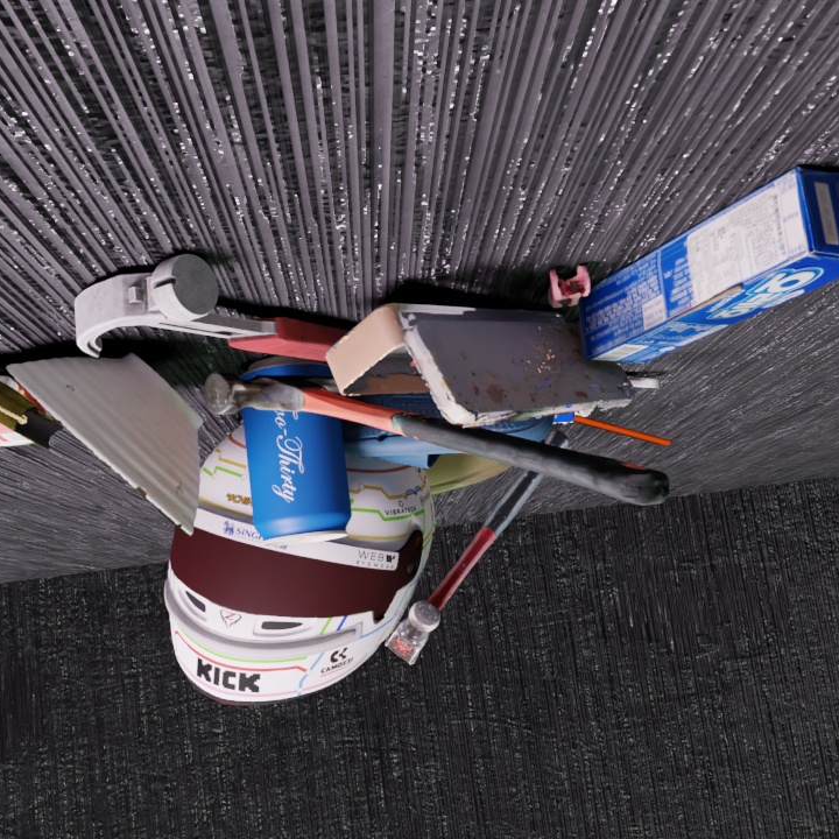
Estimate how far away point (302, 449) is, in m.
0.83
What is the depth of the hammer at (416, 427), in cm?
71.7
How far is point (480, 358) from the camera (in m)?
0.71
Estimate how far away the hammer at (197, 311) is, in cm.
74.6
